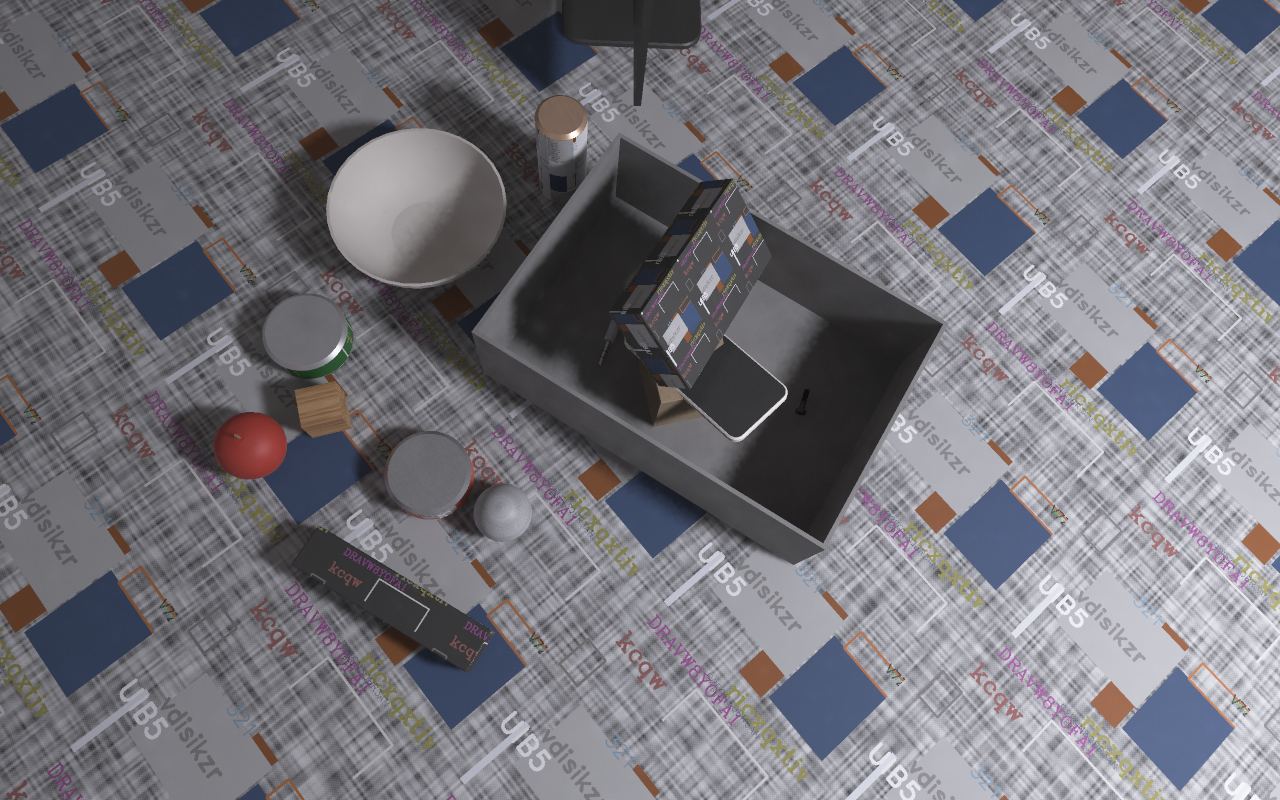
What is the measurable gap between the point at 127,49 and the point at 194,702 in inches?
29.08

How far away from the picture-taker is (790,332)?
974 mm

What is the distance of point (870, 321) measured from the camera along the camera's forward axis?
3.057 feet

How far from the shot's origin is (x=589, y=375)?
37.14 inches

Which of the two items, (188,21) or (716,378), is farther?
(188,21)

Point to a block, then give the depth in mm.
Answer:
(323, 409), 875 mm

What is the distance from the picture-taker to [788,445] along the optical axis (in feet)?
3.07

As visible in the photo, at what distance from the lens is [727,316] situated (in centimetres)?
84.2

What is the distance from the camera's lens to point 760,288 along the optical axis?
0.99 metres

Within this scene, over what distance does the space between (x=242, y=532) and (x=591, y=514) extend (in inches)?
13.60

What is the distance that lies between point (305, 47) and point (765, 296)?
2.019 feet

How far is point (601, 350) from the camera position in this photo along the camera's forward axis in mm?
953

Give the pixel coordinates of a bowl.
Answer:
[416, 208]

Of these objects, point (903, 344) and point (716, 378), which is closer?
point (716, 378)

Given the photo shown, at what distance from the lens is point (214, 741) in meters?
0.82

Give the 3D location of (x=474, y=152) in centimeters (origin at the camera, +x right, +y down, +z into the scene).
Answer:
(-17.8, -26.6, 94.9)

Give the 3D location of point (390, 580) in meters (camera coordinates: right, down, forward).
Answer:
(-0.235, 0.170, 0.832)

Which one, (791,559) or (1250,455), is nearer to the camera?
(791,559)

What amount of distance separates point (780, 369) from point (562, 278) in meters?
0.26
